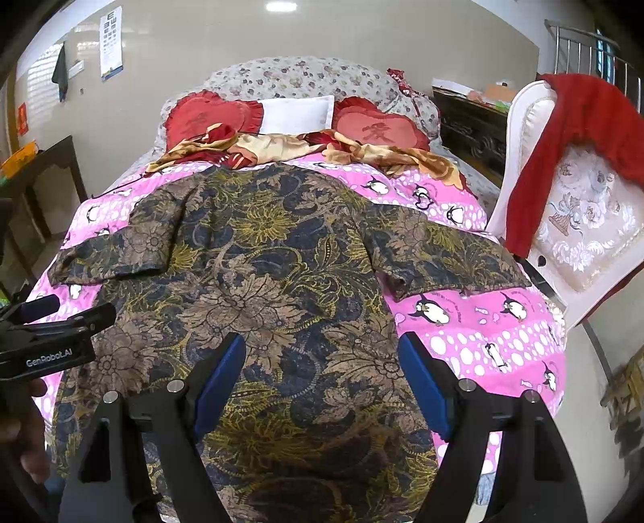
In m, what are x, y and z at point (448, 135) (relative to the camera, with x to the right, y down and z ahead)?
(0.699, -0.749, 1.098)

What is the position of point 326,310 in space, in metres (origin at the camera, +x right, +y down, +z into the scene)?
(0.004, 0.046, 0.283)

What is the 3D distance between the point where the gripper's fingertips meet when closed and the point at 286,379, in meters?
0.116

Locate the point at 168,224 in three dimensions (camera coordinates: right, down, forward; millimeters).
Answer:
(-244, -72, 332)

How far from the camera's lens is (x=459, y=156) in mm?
1063

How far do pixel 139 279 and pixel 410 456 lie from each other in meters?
0.401

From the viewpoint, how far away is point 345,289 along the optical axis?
0.297 m

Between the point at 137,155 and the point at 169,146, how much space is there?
25.39 inches

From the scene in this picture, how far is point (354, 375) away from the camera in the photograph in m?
0.220

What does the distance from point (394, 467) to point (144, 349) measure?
0.287 meters

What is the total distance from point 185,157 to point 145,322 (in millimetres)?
414

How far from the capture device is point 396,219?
0.369 metres

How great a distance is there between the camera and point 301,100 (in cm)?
82.1

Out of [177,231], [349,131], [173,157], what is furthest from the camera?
[349,131]

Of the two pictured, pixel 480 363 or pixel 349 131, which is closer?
pixel 480 363

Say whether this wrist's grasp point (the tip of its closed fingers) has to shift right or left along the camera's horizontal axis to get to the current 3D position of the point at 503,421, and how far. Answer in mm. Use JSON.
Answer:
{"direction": "right", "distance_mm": 56}

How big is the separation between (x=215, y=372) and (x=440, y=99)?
159.0 cm

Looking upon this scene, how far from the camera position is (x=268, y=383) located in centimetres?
21.3

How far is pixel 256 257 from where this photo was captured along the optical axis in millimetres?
330

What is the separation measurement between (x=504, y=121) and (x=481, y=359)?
1055mm

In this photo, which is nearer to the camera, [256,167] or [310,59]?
[256,167]

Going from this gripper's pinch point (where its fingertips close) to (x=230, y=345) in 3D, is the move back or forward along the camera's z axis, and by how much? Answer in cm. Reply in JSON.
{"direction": "back", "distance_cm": 3.7}

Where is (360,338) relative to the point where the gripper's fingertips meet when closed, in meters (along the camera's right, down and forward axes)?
(0.038, 0.035, 0.121)

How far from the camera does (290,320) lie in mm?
261

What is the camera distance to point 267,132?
0.780 m

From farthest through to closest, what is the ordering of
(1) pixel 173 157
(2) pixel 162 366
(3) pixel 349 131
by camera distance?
(3) pixel 349 131 > (1) pixel 173 157 > (2) pixel 162 366
